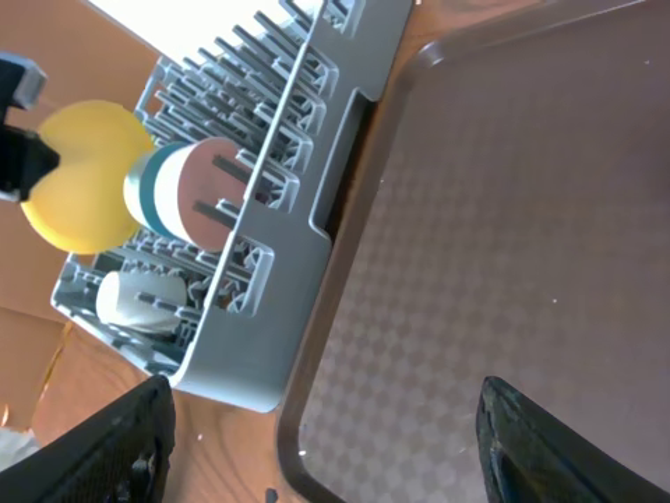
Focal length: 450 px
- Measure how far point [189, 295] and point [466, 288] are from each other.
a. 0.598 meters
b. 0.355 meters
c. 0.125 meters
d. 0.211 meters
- b
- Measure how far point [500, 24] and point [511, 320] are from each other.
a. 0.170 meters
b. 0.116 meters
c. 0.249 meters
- c
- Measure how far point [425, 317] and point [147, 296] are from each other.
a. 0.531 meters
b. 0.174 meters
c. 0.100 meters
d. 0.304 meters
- d
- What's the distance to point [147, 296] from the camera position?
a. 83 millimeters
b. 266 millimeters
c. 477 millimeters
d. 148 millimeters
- c
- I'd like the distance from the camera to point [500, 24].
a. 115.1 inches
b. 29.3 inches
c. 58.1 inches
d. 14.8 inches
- d
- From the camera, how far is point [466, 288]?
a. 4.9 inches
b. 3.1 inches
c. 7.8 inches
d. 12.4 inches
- d
